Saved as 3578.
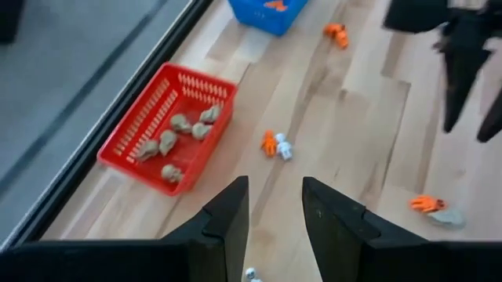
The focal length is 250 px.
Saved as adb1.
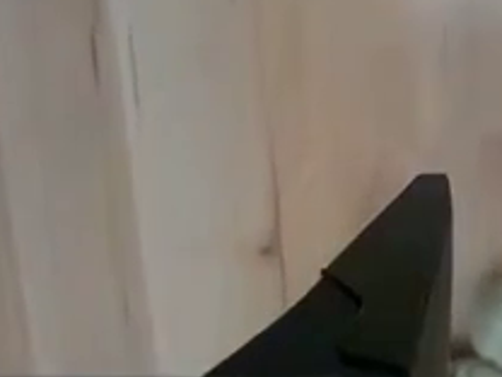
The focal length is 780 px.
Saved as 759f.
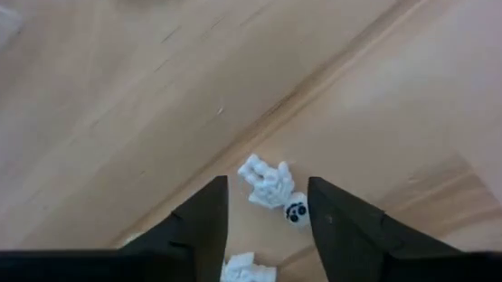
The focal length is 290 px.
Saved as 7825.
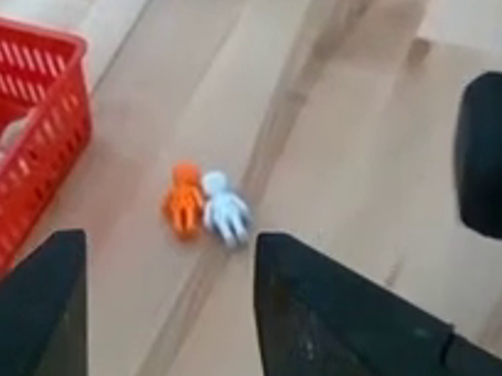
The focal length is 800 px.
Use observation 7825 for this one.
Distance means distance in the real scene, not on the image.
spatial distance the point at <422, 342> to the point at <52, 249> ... 4.4 cm
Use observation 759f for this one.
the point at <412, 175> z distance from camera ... 11.9 cm
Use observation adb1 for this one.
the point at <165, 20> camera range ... 23.5 cm
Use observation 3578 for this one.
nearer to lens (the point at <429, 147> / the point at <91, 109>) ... The point at <429, 147>
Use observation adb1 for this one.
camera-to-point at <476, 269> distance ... 21.5 cm
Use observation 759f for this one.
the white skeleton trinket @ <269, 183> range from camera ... 12.6 cm
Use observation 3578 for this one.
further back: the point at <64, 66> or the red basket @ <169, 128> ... The point at <64, 66>
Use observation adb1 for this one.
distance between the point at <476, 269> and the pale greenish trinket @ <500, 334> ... 2.1 cm
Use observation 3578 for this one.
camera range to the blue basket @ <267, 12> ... 37.6 cm
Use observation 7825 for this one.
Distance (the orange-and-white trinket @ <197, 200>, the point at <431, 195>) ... 9.6 cm
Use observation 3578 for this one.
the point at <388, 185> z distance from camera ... 30.2 cm
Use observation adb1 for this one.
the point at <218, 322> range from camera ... 25.2 cm
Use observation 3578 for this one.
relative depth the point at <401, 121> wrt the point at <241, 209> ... 25.7 cm
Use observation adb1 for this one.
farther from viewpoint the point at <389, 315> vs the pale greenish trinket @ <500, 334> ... The pale greenish trinket @ <500, 334>
